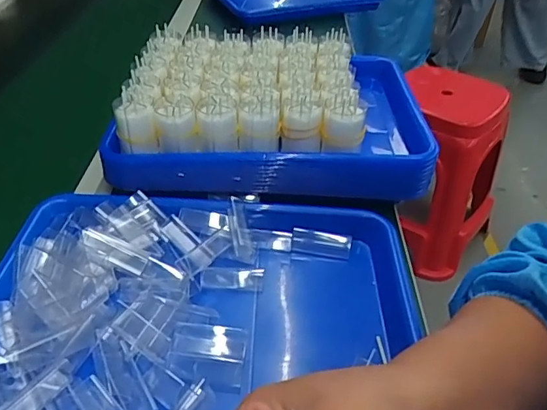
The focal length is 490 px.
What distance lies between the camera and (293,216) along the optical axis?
466 mm

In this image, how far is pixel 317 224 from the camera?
463mm

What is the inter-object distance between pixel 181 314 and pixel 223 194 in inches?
6.23

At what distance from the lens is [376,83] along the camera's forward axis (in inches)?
26.00

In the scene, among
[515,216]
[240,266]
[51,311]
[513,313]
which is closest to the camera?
[513,313]

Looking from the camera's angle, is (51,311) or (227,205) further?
(227,205)

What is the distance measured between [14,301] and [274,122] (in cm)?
26.7

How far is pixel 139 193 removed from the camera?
45.8 centimetres

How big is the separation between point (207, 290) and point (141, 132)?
16.7 cm

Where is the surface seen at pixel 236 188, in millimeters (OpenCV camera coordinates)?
(-37, -17, 489)

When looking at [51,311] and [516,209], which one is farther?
[516,209]

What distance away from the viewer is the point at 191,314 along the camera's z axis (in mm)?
370

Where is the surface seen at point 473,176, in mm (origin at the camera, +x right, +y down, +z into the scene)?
(510, -75, 1286)

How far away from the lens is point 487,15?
2128 mm

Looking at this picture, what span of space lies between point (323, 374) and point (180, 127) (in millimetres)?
290

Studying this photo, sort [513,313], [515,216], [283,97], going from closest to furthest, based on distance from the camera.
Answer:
[513,313] → [283,97] → [515,216]

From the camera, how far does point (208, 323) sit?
1.224ft

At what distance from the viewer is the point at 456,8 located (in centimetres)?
200.5

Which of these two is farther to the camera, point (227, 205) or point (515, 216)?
point (515, 216)

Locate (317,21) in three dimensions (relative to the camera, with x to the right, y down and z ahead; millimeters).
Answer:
(87, -364, 962)

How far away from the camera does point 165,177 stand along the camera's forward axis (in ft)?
1.565

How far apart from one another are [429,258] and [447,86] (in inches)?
18.32

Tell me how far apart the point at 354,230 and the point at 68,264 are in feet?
0.828
